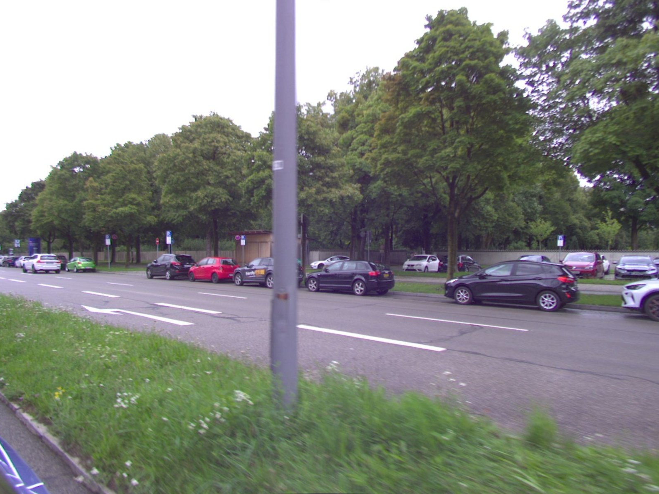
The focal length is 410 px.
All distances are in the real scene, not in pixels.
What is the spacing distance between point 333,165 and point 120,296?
11.9m

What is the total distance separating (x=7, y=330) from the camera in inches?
262

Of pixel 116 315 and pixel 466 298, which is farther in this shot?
pixel 466 298

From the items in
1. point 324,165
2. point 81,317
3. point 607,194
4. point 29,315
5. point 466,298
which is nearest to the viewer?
point 29,315

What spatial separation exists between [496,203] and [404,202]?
22.9 meters

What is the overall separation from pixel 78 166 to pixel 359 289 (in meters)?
39.5

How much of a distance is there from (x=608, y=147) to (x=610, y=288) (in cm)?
845

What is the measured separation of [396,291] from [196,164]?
19.6 metres

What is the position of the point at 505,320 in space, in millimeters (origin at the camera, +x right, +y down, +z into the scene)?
(4184, 1708, 9801)

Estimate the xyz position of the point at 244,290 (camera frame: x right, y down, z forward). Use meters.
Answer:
(-4.14, 2.04, 19.95)

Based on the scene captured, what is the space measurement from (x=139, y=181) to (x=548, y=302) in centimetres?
3881

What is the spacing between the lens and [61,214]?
141 feet

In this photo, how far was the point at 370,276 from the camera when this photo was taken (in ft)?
52.5

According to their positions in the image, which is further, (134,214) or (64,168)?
(64,168)

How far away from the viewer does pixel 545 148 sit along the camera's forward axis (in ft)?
44.7

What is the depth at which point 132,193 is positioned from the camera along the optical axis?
39093mm

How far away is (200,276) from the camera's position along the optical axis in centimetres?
2427

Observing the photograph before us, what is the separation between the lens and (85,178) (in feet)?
141

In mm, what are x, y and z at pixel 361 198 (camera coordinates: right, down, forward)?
(1792, -2603, 22721)

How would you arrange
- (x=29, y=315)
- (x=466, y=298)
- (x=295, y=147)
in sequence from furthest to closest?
(x=466, y=298) > (x=29, y=315) > (x=295, y=147)

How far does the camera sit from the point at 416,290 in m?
18.0

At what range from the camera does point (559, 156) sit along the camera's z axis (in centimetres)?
1409

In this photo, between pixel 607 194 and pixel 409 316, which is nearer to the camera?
pixel 409 316
